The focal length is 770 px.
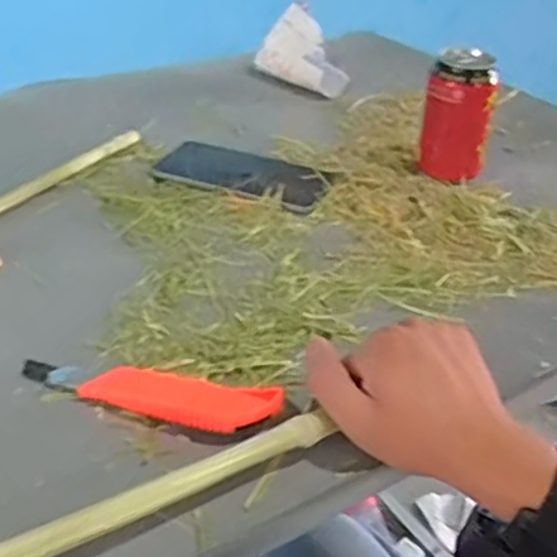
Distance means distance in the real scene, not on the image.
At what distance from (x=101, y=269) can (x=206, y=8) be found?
1.561 meters

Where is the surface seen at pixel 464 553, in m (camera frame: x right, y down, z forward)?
(0.114, 0.169, 0.462)

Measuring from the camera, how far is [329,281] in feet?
1.944

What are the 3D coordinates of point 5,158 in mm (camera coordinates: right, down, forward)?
(-268, -118, 785)

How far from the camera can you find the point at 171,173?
0.731 m

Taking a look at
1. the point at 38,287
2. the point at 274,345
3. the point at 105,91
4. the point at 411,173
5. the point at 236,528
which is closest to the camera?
the point at 236,528

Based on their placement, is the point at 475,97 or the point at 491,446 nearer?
the point at 491,446

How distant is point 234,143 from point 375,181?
0.164 meters

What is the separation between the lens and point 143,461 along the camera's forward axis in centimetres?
44.0

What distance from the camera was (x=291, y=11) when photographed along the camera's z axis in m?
0.958

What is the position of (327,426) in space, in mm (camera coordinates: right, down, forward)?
(28, 83, 433)

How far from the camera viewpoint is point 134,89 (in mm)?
848

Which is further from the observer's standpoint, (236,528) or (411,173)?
(411,173)

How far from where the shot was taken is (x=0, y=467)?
1.437 feet

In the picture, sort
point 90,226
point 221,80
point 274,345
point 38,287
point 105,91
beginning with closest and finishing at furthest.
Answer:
point 274,345
point 38,287
point 90,226
point 105,91
point 221,80

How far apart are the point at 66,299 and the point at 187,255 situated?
10.2 centimetres

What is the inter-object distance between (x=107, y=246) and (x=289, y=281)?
0.505 ft

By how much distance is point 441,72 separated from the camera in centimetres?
70.5

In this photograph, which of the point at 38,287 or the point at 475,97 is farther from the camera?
the point at 475,97

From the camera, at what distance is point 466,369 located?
441mm

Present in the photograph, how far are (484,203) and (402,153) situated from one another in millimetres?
128

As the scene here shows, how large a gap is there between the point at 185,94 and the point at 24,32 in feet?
5.007

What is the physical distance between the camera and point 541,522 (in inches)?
15.63
